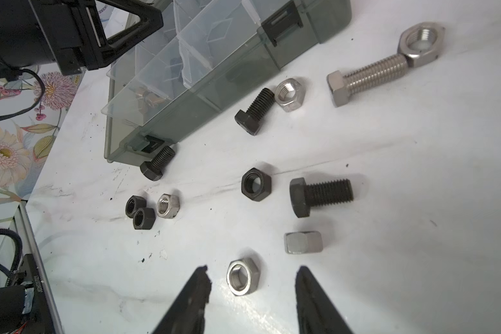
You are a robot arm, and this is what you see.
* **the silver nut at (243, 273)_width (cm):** 2.8
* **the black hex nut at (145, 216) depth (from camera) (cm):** 24.7
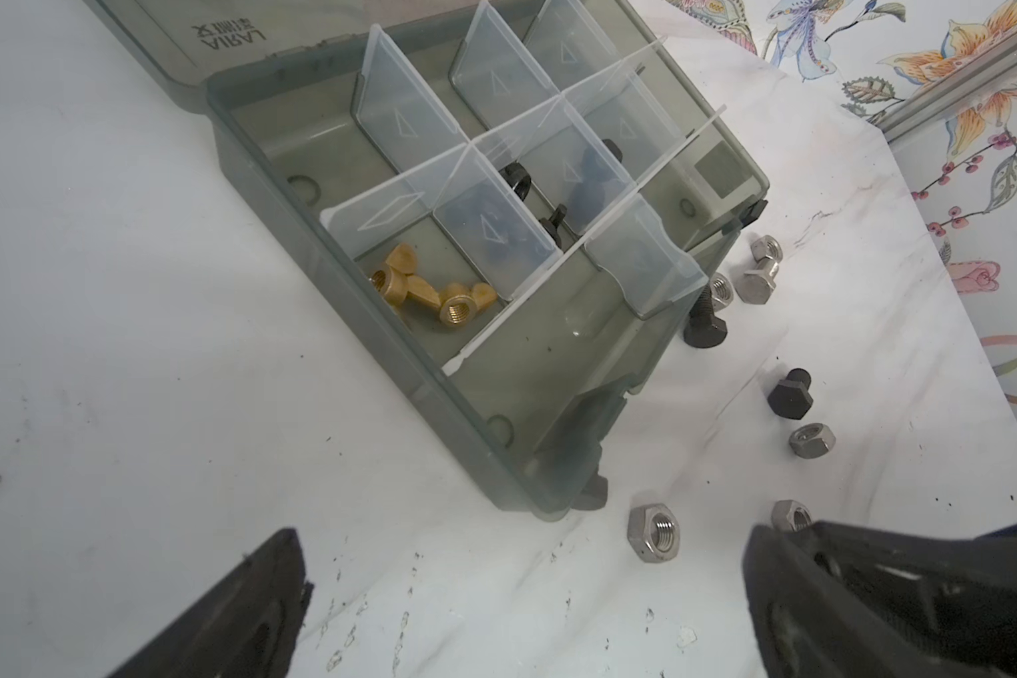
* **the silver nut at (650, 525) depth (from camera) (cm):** 22.4
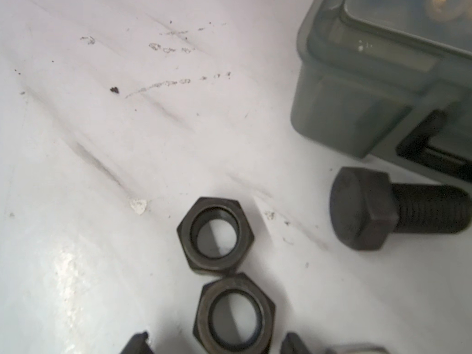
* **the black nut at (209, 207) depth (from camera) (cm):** 10.5
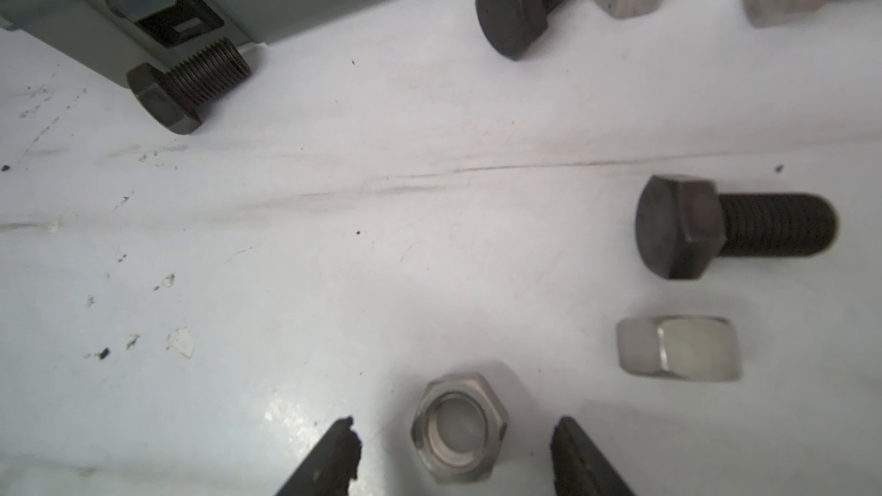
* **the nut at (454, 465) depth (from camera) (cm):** 9.4
